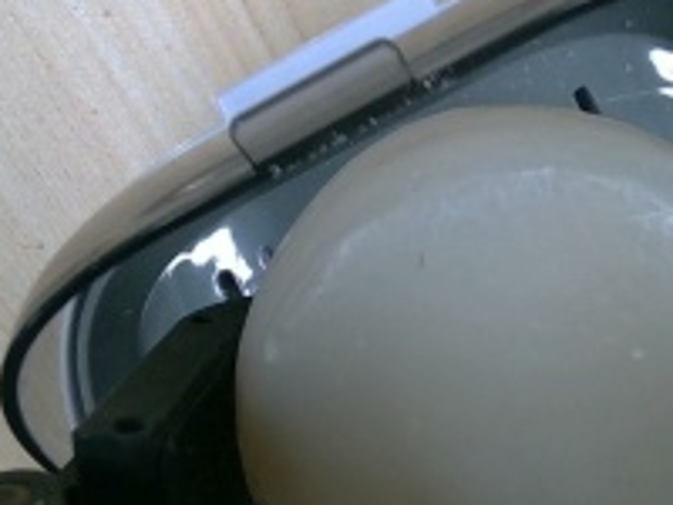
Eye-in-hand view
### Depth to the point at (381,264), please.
7.1 cm

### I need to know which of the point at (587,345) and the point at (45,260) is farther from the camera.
the point at (45,260)

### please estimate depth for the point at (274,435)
7.9 cm

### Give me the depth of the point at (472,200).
6.9 cm

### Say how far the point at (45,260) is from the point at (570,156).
11.9 cm

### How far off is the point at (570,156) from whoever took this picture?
6.9 cm

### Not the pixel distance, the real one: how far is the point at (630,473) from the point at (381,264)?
3.4 cm

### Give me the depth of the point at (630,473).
7.2 cm

